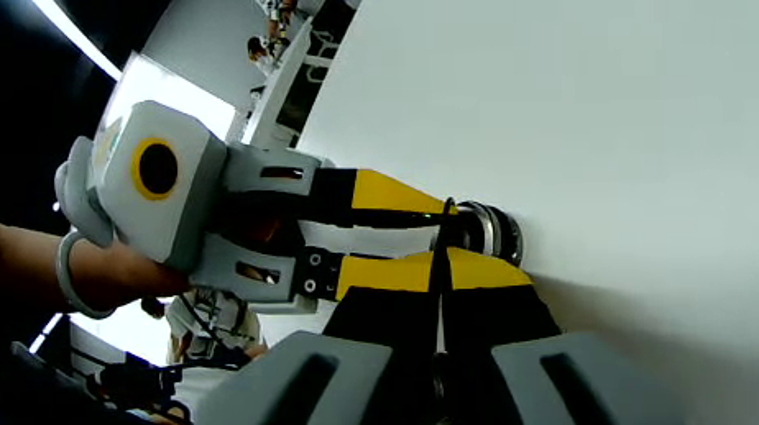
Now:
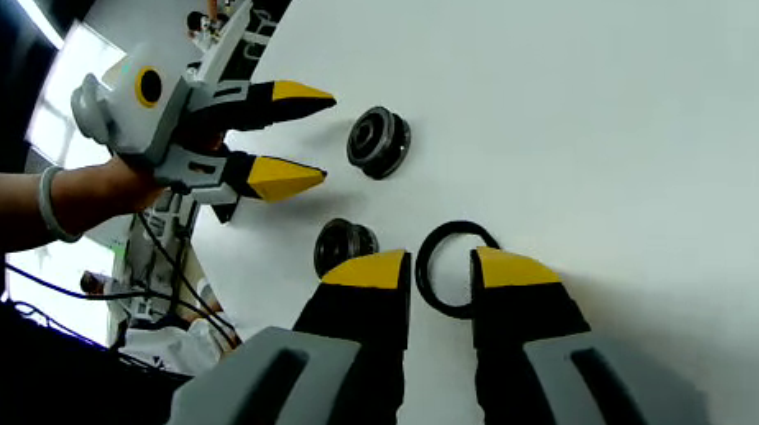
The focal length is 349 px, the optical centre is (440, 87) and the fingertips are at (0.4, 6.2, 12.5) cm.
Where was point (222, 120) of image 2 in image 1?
[281, 208]
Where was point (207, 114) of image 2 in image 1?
[256, 197]
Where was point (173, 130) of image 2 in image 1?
[203, 221]
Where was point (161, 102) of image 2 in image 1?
[180, 188]
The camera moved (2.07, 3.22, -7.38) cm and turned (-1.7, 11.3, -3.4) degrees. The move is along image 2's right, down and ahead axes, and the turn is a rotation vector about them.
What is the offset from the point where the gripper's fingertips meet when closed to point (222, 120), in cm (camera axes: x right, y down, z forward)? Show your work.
Match in image 1: (281, 208)
Lens distortion: too large to triangulate
Estimated depth ≈ 23.1 cm
Right of the camera ≈ -16.8 cm
Down from the camera ≈ 2.6 cm
From the fingertips = (right, down, depth) − fingertips = (-16.8, 2.6, 23.1) − (0.4, 6.2, 12.5) = (-17.2, -3.6, 10.6) cm
Between the fingers? no
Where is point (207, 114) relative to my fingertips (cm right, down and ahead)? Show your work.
Match in image 1: (256, 197)
Lens distortion: too large to triangulate
Estimated depth ≈ 22.2 cm
Right of the camera ≈ -17.7 cm
Down from the camera ≈ 2.0 cm
From the fingertips = (right, down, depth) − fingertips = (-17.7, 2.0, 22.2) − (0.4, 6.2, 12.5) = (-18.1, -4.2, 9.7) cm
Between the fingers? no
